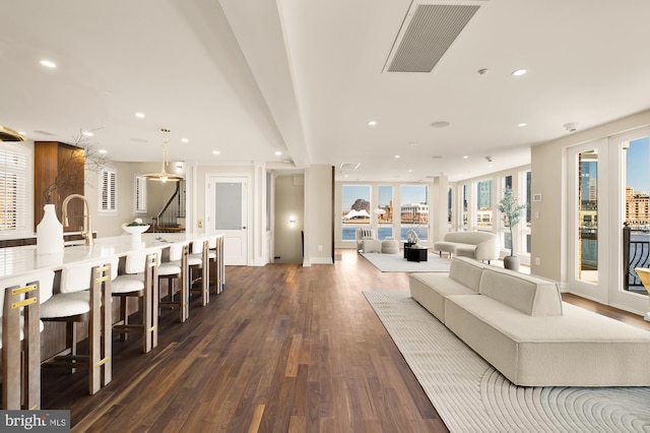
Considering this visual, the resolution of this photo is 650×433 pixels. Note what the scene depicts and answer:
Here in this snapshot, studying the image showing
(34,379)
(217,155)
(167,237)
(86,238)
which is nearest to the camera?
(34,379)

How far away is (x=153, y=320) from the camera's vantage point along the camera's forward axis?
292 centimetres

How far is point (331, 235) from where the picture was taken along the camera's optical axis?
26.8 ft

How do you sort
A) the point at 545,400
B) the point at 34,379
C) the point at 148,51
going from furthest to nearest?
the point at 148,51 → the point at 545,400 → the point at 34,379

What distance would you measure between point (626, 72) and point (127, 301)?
5.47 m

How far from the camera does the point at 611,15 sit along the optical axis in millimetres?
2107

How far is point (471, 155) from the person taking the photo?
22.9 feet

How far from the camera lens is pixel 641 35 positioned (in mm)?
2320

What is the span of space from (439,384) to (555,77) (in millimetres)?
2992

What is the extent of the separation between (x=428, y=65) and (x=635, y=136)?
11.6 ft

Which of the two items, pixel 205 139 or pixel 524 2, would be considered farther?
pixel 205 139

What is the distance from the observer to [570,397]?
209 centimetres

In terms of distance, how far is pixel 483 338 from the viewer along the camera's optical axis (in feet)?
8.38

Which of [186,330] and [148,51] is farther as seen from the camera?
[186,330]

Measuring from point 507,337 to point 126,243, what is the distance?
383 centimetres

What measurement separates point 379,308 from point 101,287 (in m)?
3.03

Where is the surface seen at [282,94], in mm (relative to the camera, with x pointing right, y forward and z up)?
(-408, 3059, 1185)

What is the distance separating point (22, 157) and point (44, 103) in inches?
102

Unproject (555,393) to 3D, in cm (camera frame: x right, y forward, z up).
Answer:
(155, 213, -120)

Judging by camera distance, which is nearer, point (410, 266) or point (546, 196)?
point (546, 196)

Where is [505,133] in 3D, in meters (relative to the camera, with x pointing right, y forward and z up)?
(2.92, 5.11, 1.34)

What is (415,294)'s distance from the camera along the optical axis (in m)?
4.32

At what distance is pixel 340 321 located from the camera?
11.9 ft
